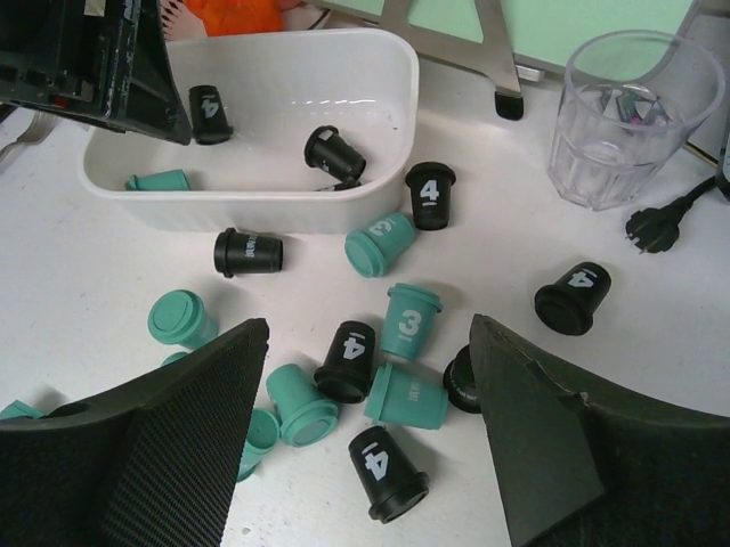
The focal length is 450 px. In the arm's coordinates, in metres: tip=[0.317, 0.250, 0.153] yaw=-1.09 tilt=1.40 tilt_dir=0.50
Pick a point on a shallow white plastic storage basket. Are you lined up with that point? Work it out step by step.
Shallow white plastic storage basket: at (285, 84)
Spot straight below the gripper: (389, 411)
Error right in the picture ≈ -0.083 m
Error up in the picture ≈ 0.282 m
Picture right, in the arm's axes = (cos(yaw), sin(yaw)) = (cos(-1.09), sin(-1.09)) = (0.462, -0.887)
Picture up, in the arm's axes = (-sin(yaw), cos(yaw)) = (0.887, 0.462)
Move = error right * picture right + error up * picture up = -0.083 * (0.462, -0.887) + 0.282 * (0.887, 0.462) = (0.212, 0.204) m
New position = tip + move = (0.317, 0.250) + (0.212, 0.204) = (0.529, 0.454) m
Length of the move = sqrt(0.212^2 + 0.204^2) = 0.294 m
Lined up (within 0.02 m)? 0.294 >= 0.02, so no
